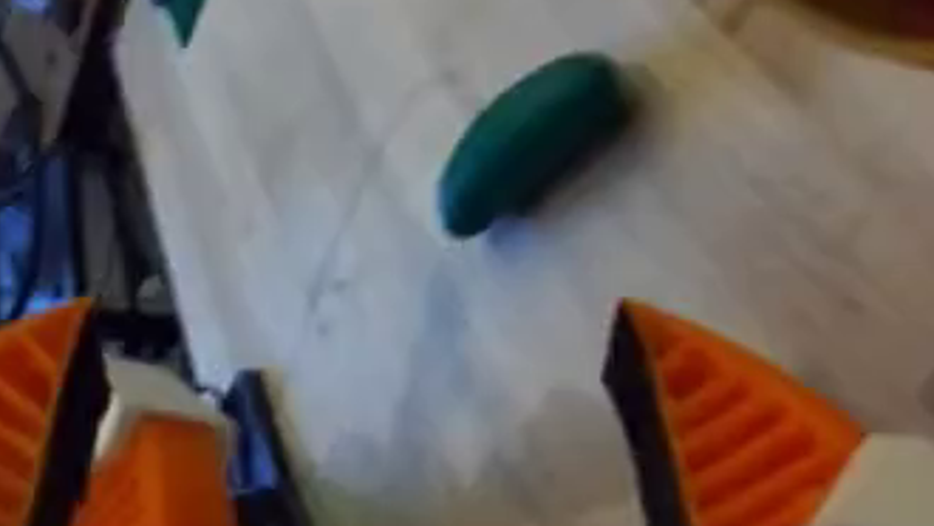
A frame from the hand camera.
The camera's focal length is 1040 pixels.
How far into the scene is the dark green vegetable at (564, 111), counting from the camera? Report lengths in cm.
34 centimetres
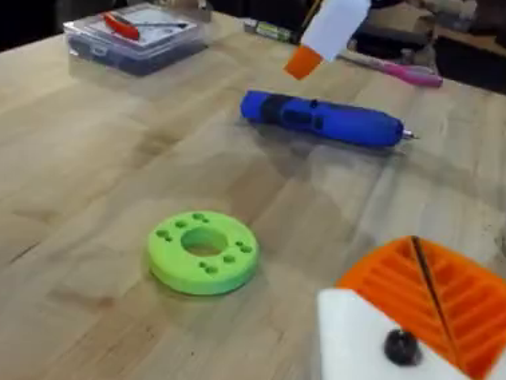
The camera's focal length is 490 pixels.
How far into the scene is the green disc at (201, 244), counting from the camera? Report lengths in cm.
42 centimetres
